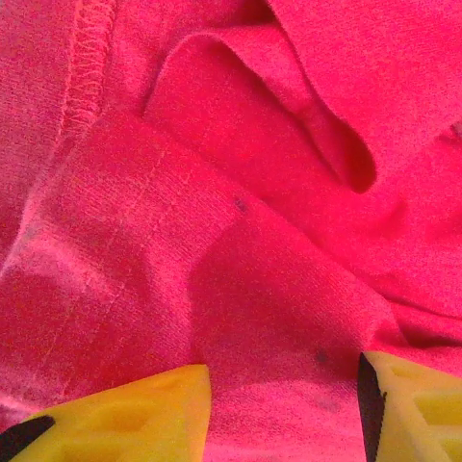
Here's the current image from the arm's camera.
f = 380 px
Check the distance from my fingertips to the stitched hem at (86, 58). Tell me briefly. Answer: Something like 8.7 centimeters.
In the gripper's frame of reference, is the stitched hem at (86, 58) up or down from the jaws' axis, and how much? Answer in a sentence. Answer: Move 7.0 centimeters up.
